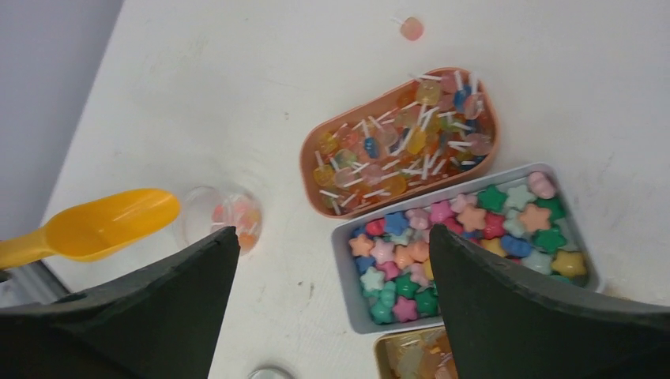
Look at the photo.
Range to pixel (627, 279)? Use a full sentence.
Along the camera's viewing axis, pixel (627, 279) is 10 inches out.
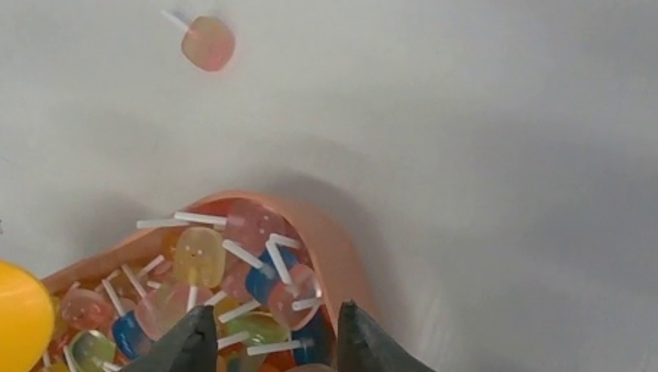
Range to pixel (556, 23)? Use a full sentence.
Along the camera's viewing axis, pixel (556, 23) is 9 inches out.
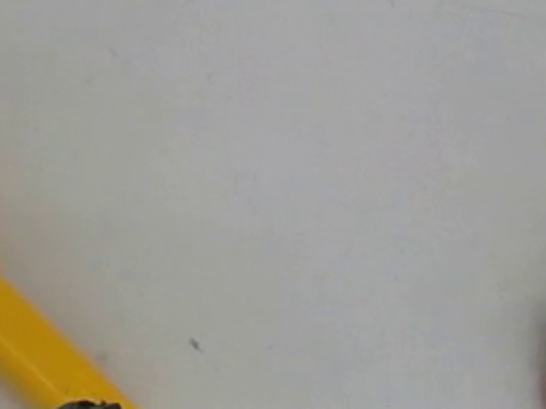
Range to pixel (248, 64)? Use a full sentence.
Along the camera's viewing axis, pixel (248, 64) is 16 inches out.
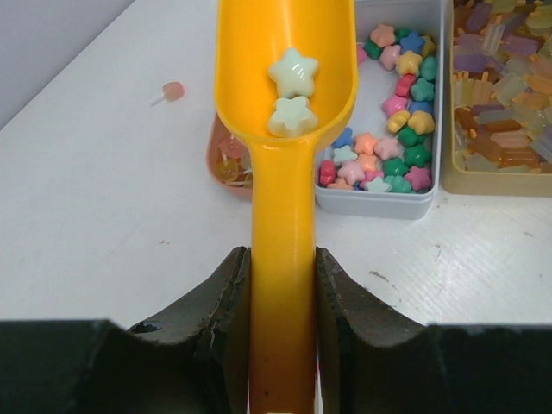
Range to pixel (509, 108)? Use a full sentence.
Along the camera's viewing axis, pixel (509, 108) is 13 inches out.
